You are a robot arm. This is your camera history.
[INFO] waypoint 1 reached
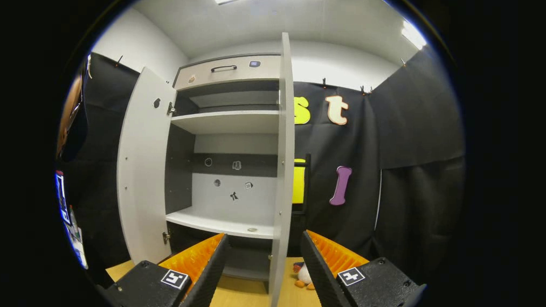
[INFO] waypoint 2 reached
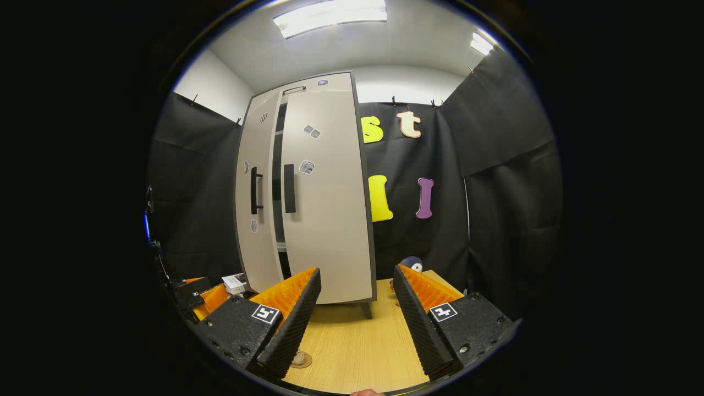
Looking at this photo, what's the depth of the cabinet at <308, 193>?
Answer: 374 millimeters
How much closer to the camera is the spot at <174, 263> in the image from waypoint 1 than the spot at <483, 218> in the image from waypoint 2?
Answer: 719 millimeters
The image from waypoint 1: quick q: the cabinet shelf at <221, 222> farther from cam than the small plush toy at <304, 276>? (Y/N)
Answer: Y
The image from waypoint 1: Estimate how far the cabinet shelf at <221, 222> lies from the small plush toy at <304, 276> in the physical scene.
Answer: 445 millimeters
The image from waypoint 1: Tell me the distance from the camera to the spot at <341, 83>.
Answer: 1151 millimeters
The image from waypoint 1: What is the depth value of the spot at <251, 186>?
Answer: 836 millimeters
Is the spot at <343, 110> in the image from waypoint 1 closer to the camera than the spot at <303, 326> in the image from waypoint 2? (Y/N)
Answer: N
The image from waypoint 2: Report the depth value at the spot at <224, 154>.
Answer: 825 millimeters
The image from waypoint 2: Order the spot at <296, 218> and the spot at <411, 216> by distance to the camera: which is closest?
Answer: the spot at <296, 218>
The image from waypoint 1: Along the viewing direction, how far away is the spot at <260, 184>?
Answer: 835 millimeters
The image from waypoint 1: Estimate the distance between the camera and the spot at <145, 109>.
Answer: 451 millimeters
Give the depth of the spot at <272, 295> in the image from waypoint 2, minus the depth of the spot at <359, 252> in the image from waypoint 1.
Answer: -786 millimeters
